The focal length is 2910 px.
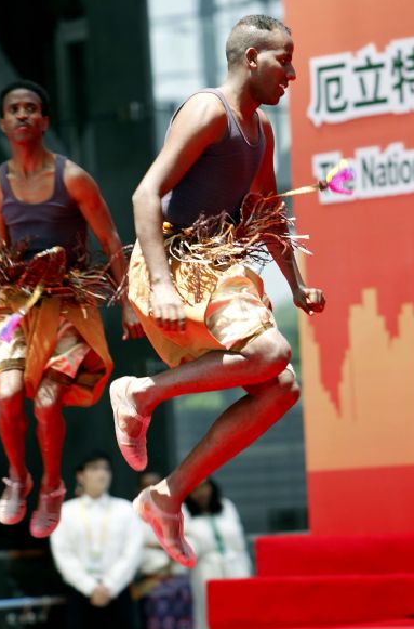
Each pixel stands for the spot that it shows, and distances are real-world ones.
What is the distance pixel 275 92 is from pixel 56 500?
8.58 feet

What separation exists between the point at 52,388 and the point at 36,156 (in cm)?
91

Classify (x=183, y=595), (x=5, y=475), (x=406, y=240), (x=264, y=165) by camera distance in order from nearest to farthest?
1. (x=264, y=165)
2. (x=406, y=240)
3. (x=183, y=595)
4. (x=5, y=475)

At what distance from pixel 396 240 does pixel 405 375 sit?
62 centimetres

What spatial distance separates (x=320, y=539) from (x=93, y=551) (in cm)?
333

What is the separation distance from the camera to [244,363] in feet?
29.8

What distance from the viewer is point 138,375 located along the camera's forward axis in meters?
20.5

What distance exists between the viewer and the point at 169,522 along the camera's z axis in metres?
9.49

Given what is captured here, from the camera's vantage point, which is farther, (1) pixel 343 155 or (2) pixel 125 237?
(2) pixel 125 237

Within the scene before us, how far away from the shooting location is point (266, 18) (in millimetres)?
9444

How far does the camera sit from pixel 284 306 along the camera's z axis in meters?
19.3

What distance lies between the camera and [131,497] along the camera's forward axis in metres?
20.9

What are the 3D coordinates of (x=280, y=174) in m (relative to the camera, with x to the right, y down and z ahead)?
(0.49, -0.92, 19.25)

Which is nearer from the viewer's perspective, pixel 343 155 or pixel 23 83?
pixel 23 83

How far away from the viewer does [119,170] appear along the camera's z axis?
21045mm

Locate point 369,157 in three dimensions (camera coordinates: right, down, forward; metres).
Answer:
(0.75, -0.73, 13.53)

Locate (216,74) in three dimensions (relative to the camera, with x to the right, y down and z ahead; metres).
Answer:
(0.07, -1.71, 20.68)

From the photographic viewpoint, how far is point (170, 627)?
1661cm

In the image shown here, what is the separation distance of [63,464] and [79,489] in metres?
3.64

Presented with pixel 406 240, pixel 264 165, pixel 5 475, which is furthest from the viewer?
pixel 5 475

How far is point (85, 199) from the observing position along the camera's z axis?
37.1 ft

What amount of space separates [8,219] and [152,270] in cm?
248
